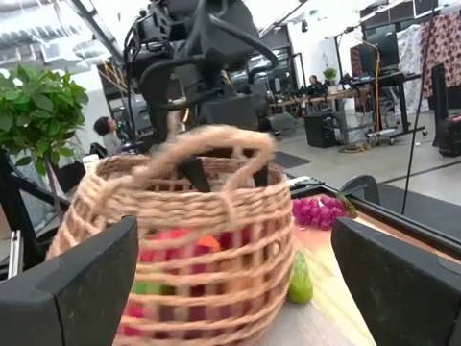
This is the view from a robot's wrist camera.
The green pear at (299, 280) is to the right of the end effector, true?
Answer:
Yes.
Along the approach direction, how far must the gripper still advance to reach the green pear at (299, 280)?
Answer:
Roughly 23.6 centimeters ahead of the tips.
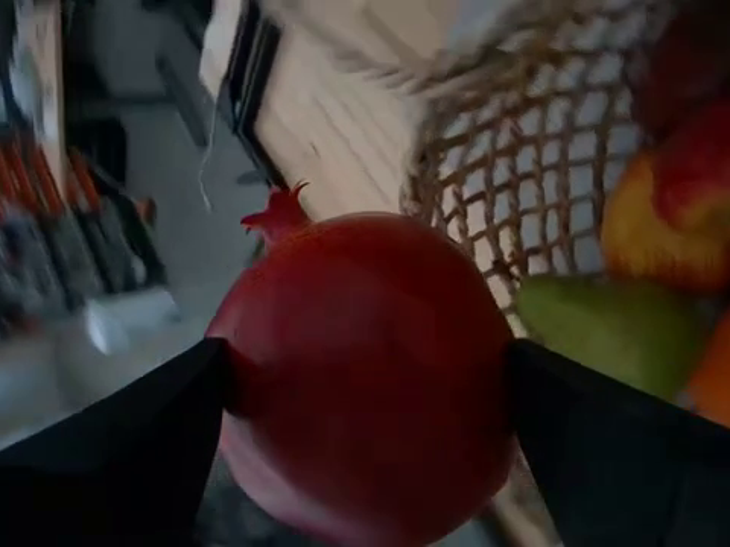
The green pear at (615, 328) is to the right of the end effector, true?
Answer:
Yes.
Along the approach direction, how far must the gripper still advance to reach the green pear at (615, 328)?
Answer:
Roughly 12.7 centimeters ahead of the tips.
